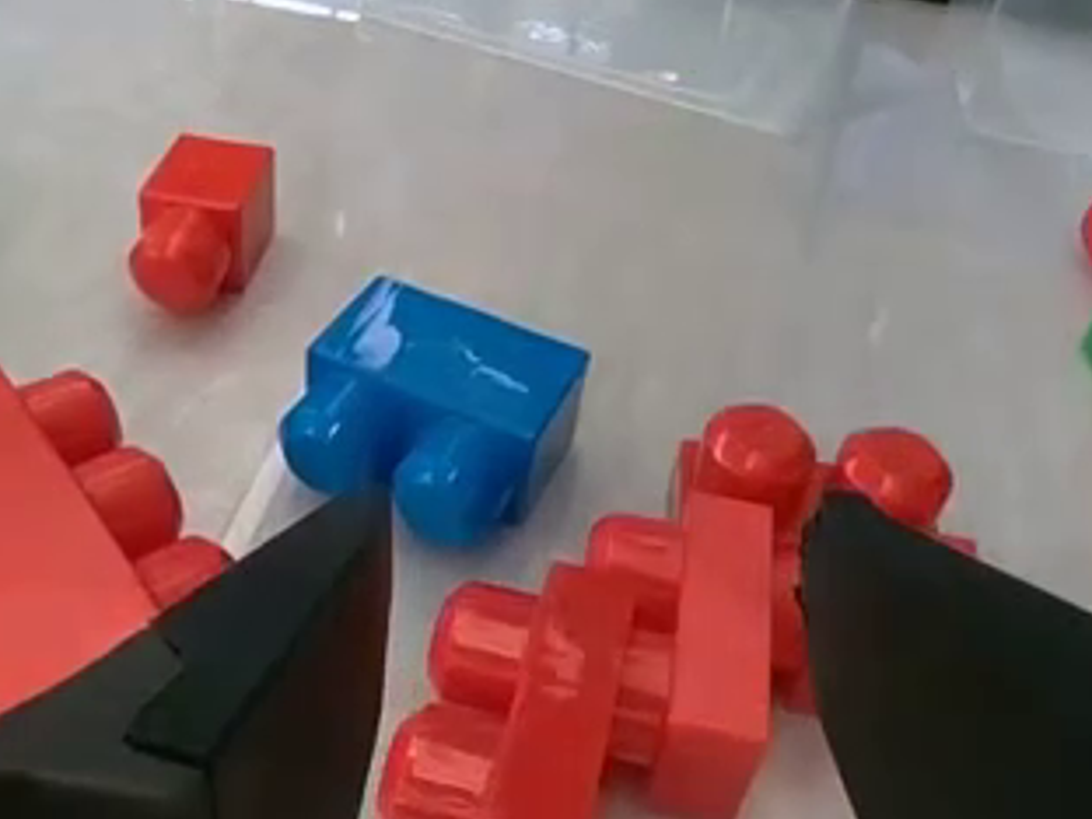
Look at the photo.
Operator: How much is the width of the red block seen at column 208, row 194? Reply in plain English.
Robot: Best guess: 3.9 cm.
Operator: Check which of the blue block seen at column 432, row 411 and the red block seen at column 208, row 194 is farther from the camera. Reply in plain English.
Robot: The red block is the more distant one.
